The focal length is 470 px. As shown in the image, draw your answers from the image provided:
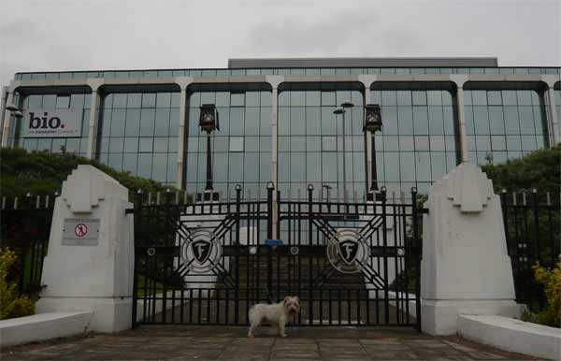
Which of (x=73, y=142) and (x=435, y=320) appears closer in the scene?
(x=435, y=320)

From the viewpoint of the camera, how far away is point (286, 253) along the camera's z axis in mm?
9438

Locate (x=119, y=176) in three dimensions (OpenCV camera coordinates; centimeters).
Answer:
(-960, -25, 2777)

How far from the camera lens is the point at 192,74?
3988 centimetres

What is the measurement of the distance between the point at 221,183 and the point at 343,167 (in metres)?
10.1

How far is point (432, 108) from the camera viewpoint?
39.2 metres

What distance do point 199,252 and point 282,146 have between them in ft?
101

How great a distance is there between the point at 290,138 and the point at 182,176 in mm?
9431

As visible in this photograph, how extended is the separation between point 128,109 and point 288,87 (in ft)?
45.5

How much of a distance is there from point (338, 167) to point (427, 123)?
8.31m

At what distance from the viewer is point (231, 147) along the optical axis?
1539 inches

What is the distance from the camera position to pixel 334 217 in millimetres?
9164

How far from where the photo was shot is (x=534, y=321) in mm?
7562

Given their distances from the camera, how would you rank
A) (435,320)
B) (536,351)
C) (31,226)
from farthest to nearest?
(31,226), (435,320), (536,351)

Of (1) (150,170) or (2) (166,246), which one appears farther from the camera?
(1) (150,170)

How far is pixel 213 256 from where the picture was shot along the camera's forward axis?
870 centimetres

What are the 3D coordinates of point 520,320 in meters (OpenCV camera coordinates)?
(3.95, 2.30, 7.69)

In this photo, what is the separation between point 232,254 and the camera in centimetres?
868

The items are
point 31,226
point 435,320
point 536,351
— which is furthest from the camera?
point 31,226

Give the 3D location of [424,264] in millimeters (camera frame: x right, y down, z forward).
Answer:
(2672, 1558, 8688)

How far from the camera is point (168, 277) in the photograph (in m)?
10.3

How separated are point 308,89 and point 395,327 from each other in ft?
108
